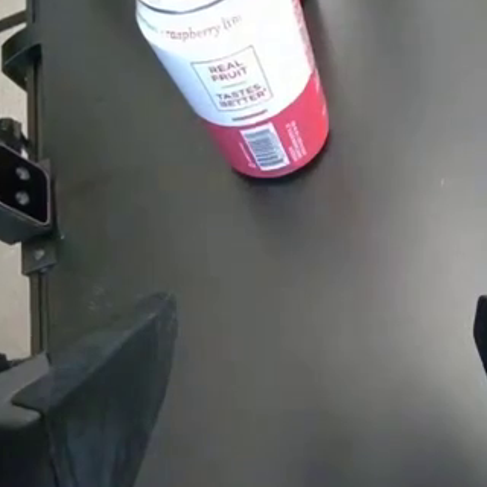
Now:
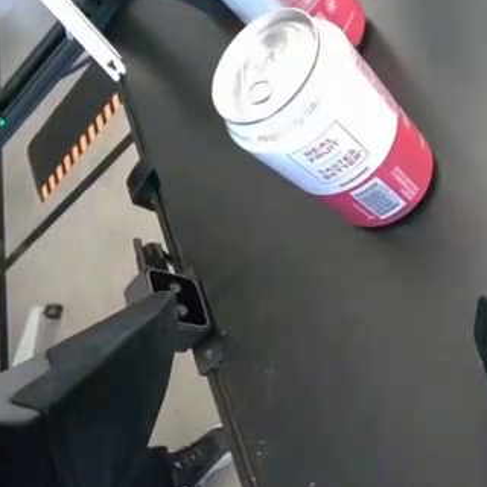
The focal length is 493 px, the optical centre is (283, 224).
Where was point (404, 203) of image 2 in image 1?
[287, 162]
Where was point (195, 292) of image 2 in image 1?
[43, 186]
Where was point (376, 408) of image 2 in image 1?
[196, 349]
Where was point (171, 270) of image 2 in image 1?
[24, 154]
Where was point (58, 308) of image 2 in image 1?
out of view
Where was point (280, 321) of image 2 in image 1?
[127, 241]
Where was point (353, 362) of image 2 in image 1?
[188, 300]
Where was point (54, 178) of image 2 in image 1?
out of view
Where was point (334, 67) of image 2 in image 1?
out of view
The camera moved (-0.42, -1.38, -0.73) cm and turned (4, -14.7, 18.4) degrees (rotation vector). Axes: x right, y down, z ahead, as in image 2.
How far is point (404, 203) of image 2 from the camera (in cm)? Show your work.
Same point in image 1: (287, 162)
Lens distortion: small
Corrected for the turn = (287, 162) rotated by (-4, 14.7, -18.4) degrees = (399, 176)
Shift in y = 176 - 203 = -27 px
Pixels from centre = 176 - 224 = -48 px
Depth = (focal length * move down - pixels from centre * move ahead) / shift = (493 * (-1.38) - (-48) * (-0.73)) / (-27) = (-680.34 - 35.04) / (-27) = -715.38 / (-27) = 26.5 cm
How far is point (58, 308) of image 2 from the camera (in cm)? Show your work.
Same point in image 1: out of view, so can't triangulate
Depth by eye ~ 193.3 cm
